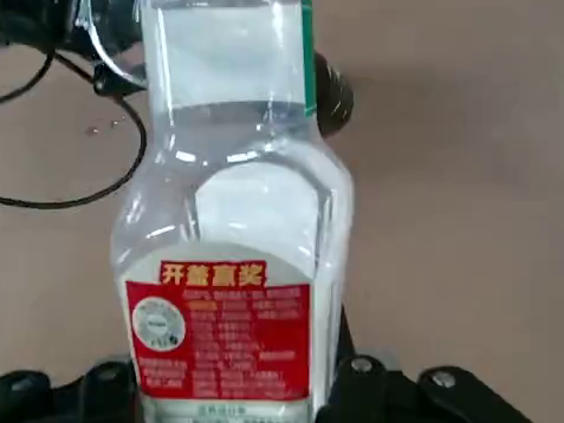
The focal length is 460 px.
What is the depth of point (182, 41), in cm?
10.2
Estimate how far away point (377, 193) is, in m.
0.590
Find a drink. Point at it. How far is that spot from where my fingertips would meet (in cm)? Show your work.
Where the fingertips would meet: pixel (260, 320), depth ≈ 15.6 cm
Drink: pixel (226, 229), depth ≈ 9.7 cm
Ahead = object depth − fingertip depth = 9.7 − 15.6 = -5.9 cm
Right of the fingertips ≈ -0.4 cm
Down from the fingertips ≈ -4.0 cm
Total distance = √(ahead² + right² + down²) = √((-5.9)² + (-0.4)² + (-4.0)²) = 7.1 cm
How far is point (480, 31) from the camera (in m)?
0.558
